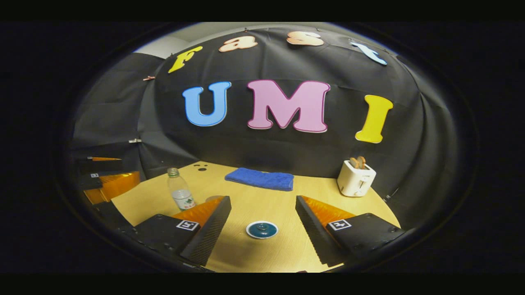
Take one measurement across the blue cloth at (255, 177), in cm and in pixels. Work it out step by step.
Real span ~ 35.8 cm
Endpoints: (227, 174), (292, 183)
Span in pixels = sqrt((292 - 227)**2 + (183 - 174)**2) = 66 px
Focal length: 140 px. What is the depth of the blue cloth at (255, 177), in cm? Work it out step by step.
Depth = focal length * real span / span in pixels = 140 * 35.8 / 66 = 75.9 cm
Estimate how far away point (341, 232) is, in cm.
6.2
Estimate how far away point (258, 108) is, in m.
0.58
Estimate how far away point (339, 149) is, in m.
0.58
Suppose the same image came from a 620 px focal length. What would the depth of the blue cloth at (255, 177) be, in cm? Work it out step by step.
Depth = focal length * real span / span in pixels = 620 * 35.8 / 66 = 336.3 cm
